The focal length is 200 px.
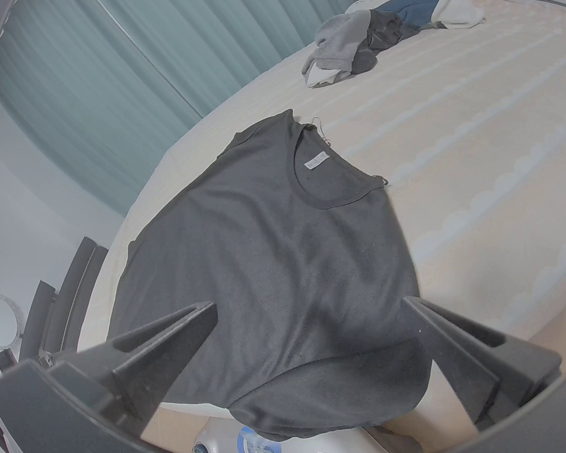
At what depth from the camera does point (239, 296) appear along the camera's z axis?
208 mm

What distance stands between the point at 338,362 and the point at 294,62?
105.0 cm

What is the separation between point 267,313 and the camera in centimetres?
17.8

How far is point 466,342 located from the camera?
0.045 m

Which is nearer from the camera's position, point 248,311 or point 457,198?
point 457,198

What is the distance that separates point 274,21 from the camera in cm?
97.6

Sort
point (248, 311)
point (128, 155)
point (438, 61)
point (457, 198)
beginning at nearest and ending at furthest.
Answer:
point (457, 198) → point (248, 311) → point (438, 61) → point (128, 155)

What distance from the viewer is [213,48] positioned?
3.517 ft

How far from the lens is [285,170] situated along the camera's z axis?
27.5cm

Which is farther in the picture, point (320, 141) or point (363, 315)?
point (320, 141)

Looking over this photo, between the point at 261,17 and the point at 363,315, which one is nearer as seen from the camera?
the point at 363,315

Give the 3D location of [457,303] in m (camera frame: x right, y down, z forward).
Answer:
(0.111, 0.054, 0.100)

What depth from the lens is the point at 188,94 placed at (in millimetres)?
1301

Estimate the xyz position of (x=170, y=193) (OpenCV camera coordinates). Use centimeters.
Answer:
(-35.7, -9.5, 59.0)

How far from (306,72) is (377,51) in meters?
0.203

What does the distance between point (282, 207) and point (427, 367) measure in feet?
0.675

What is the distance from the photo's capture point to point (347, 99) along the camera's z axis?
300 millimetres

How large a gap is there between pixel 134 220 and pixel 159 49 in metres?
1.284

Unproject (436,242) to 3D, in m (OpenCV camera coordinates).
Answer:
(0.113, 0.015, 0.125)

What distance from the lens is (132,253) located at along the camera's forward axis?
504 mm

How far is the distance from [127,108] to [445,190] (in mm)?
2075

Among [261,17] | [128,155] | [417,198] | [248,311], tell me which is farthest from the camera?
[128,155]

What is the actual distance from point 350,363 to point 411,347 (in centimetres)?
4.1
